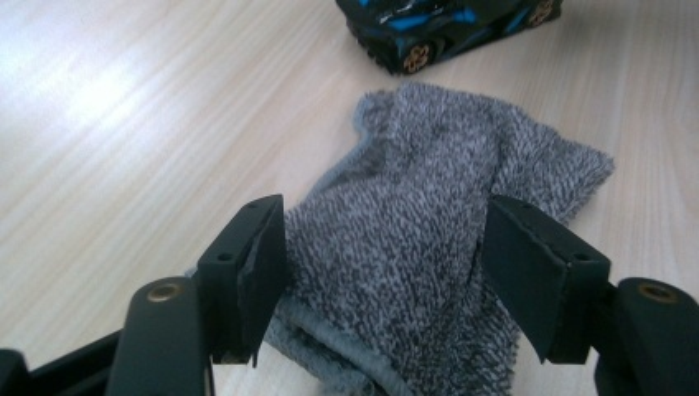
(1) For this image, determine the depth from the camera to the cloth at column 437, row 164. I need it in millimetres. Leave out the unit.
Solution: 144
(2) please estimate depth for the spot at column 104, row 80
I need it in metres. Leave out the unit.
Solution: 0.220
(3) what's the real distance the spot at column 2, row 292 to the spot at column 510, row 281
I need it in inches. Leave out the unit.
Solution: 8.1
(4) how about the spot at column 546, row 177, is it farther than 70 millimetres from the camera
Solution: yes
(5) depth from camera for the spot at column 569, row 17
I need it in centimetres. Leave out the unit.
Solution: 24.0
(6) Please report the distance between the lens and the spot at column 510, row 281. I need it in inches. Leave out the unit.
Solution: 3.3
